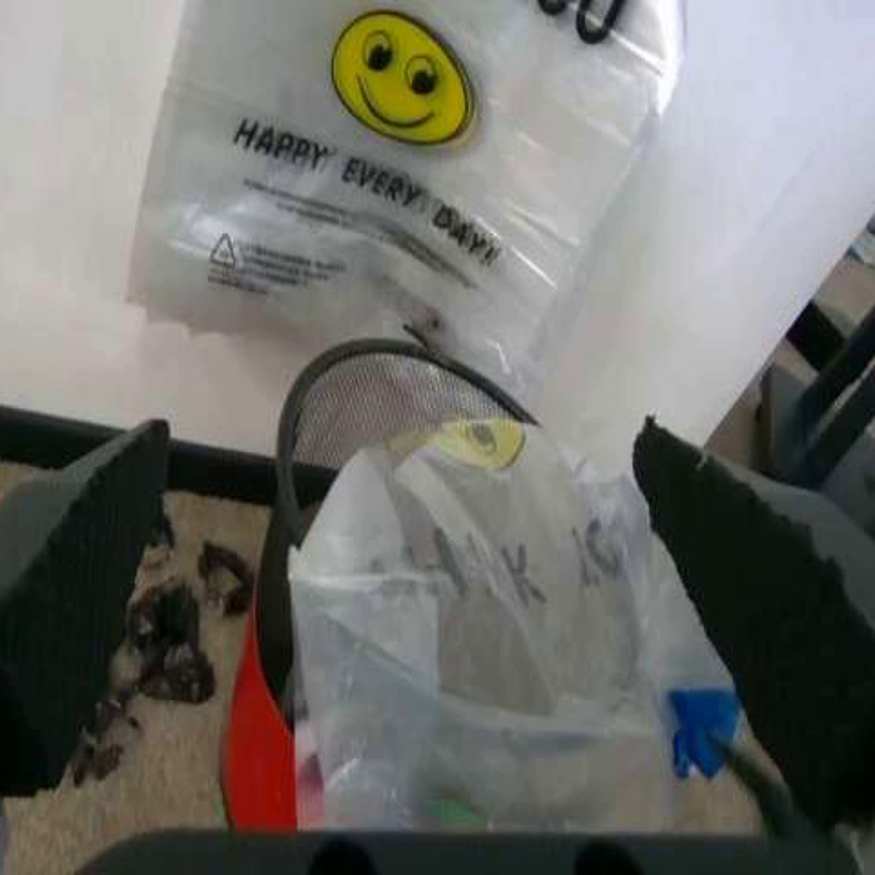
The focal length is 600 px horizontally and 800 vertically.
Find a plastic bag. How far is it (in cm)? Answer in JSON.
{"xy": [319, 219], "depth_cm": 43.8}
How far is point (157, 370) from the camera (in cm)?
55.4
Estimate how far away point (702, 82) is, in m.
0.49
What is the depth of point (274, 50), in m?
0.36
